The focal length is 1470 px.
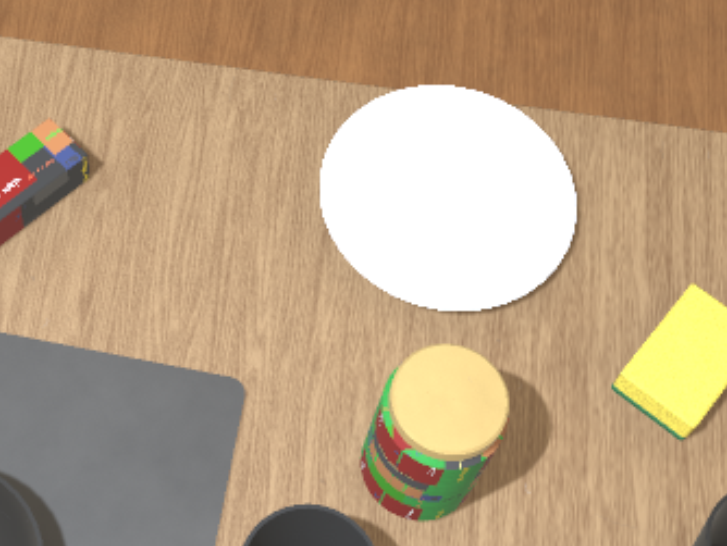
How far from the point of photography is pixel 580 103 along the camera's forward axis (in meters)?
2.236

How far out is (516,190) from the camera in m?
1.165

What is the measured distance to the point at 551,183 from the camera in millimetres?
1161

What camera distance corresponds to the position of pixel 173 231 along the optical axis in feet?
3.662

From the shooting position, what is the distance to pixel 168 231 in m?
1.116

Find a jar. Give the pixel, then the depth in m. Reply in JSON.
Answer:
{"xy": [434, 431], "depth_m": 0.925}

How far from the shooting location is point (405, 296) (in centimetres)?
109.7

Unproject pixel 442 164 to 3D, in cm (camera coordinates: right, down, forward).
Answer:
(6.2, -8.6, 116.8)

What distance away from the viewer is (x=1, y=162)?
108.0 centimetres

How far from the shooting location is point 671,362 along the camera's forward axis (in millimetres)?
1086
